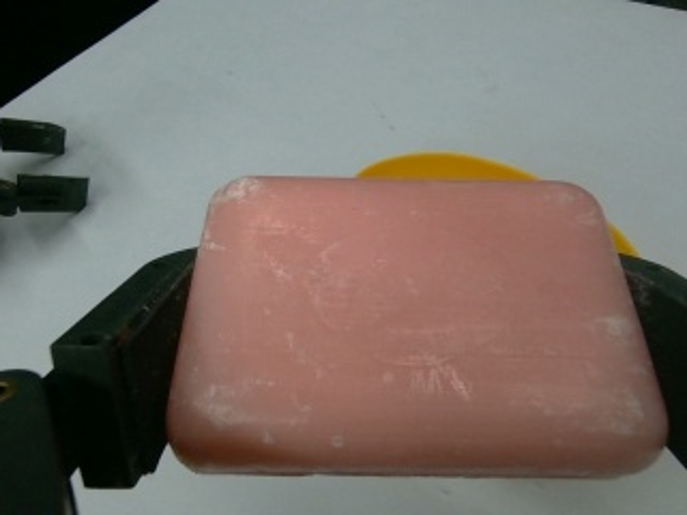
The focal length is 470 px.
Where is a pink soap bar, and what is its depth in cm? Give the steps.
Pixel: (413, 342)
Edges: (186, 324), (641, 329)
Size in pixels = √((641 − 186)² + (329 − 324)²) = 455 px
Actual size ≈ 7.2 cm
Depth = focal length × actual size / size in pixels = 470 × 7.2 / 455 = 7.4 cm
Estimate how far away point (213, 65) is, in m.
0.385
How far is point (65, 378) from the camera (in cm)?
6.3
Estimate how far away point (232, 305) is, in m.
0.074
